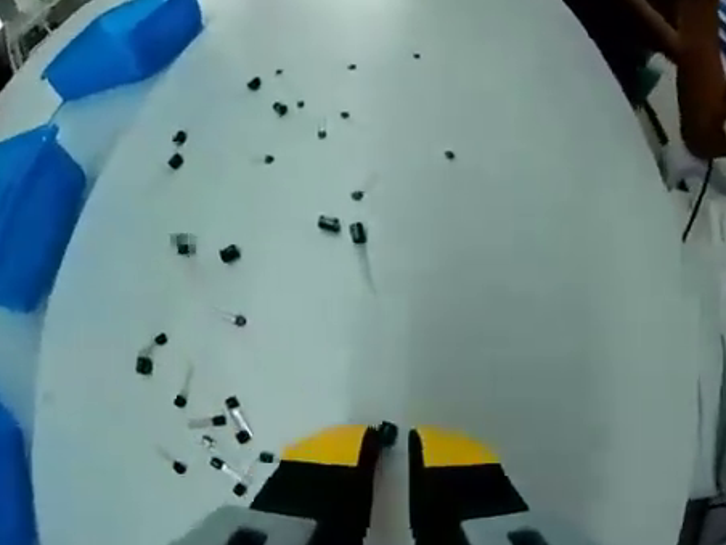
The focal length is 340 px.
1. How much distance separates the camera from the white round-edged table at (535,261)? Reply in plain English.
In this image, the depth of the white round-edged table at (535,261) is roughly 0.148 metres.
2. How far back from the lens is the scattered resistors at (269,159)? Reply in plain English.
The camera sees the scattered resistors at (269,159) at a depth of 0.172 metres.
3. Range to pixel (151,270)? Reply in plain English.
From the viewpoint of this photo, pixel (151,270) is 0.151 metres away.
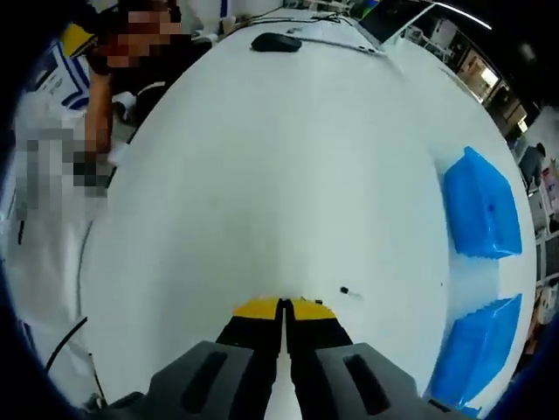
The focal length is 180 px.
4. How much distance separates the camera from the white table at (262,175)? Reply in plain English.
In this image, the depth of the white table at (262,175) is roughly 0.159 metres.
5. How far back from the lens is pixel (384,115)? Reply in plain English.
The camera sees pixel (384,115) at a depth of 0.199 metres.
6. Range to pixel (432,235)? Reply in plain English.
From the viewpoint of this photo, pixel (432,235) is 0.143 metres away.
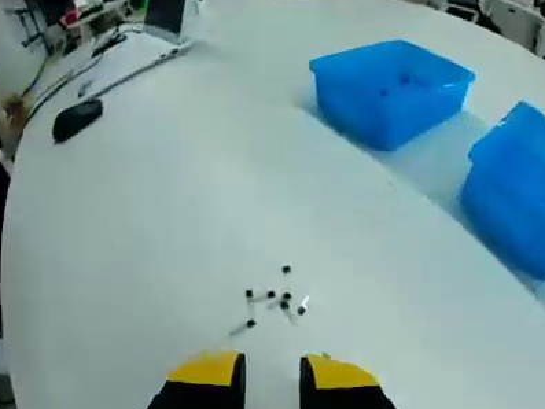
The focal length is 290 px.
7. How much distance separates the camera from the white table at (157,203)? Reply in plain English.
In this image, the depth of the white table at (157,203) is roughly 0.250 metres.
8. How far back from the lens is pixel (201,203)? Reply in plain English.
The camera sees pixel (201,203) at a depth of 0.242 metres.
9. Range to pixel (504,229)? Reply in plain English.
From the viewpoint of this photo, pixel (504,229) is 0.170 metres away.
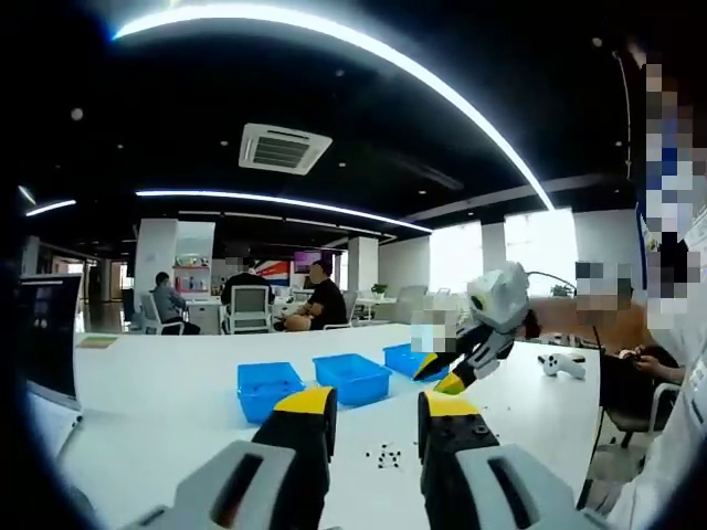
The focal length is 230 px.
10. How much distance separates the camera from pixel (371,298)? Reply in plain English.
In this image, the depth of pixel (371,298) is roughly 4.482 metres.
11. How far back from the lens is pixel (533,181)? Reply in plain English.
The camera sees pixel (533,181) at a depth of 2.553 metres.
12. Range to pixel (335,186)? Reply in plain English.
From the viewpoint of this photo, pixel (335,186) is 3.541 metres away.
